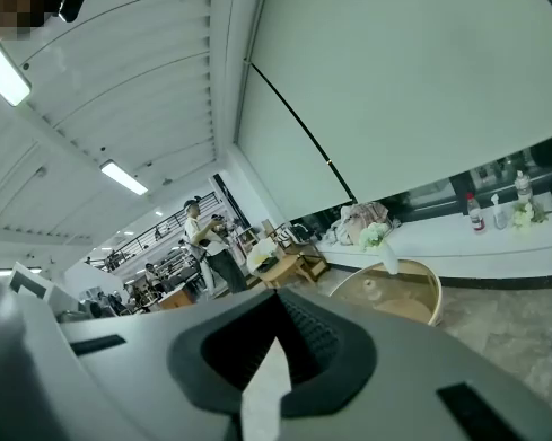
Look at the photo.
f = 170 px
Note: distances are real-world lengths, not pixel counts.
Operator: The spot at pixel 276,202 to the spot at pixel 318,212, how far? Reply in plain English.
Robot: The real-world distance between the spot at pixel 276,202 and the spot at pixel 318,212 is approximately 1.04 m.
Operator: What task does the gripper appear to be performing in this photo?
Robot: No specific task can be clearly identified from this photo.
Operator: dist the spot at pixel 326,275 to the spot at pixel 243,98? Reply in plain English.
Robot: The spot at pixel 326,275 and the spot at pixel 243,98 are 2.66 m apart.
Operator: From where this photo was taken, how far away is the container at 374,285? Reply in plain English.
Robot: The depth of the container at 374,285 is 0.73 m.
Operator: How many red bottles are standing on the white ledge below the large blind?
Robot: There is one red bottle on the white ledge.
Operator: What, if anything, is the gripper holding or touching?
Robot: The gripper does not appear to be holding or touching any object.
Operator: Give me the direct distance from the spot at pixel 154,271 to the container at 374,285. Reply in plain English.
Robot: Measured in 3D, the distance from the spot at pixel 154,271 to the container at 374,285 is 5.95 m.
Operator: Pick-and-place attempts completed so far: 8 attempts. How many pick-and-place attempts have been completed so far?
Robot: So far, 8 attempts have been completed.
